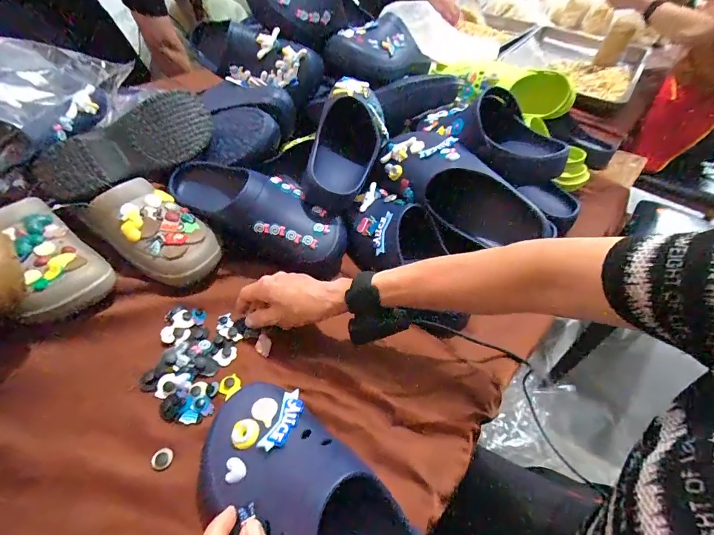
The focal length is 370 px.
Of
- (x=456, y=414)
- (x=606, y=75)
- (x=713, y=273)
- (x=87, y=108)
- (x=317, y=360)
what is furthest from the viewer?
(x=606, y=75)

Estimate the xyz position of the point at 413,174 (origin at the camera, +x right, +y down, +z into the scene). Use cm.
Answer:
(8.7, -14.1, 55.3)

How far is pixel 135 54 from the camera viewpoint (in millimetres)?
1363

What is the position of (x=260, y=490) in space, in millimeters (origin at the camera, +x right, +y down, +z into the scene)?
(-78, 182, 304)

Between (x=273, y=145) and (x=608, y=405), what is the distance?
3.720 feet

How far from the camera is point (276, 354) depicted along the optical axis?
461 millimetres

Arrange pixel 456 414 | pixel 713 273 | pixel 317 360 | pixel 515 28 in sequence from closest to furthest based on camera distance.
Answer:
pixel 713 273 < pixel 456 414 < pixel 317 360 < pixel 515 28

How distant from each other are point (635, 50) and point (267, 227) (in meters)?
1.645

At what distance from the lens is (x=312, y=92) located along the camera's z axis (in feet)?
2.383

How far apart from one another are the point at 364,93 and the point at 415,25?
780mm

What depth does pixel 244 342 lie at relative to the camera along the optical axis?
1.536 ft

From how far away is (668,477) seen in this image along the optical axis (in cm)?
19.9

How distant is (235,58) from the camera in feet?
2.302

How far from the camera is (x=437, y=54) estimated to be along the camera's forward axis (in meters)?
1.324

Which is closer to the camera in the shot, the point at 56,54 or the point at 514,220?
the point at 514,220

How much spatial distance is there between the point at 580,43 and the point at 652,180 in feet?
2.184

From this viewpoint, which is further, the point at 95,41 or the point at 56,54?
the point at 95,41

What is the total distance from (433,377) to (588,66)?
1407 millimetres

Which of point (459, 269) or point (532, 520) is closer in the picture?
point (459, 269)

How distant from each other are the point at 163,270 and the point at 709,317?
55.0 centimetres

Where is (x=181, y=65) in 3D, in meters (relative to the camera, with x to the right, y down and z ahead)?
(-0.556, -0.641, 1.174)

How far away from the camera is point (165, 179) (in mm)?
571

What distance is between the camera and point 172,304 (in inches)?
20.09
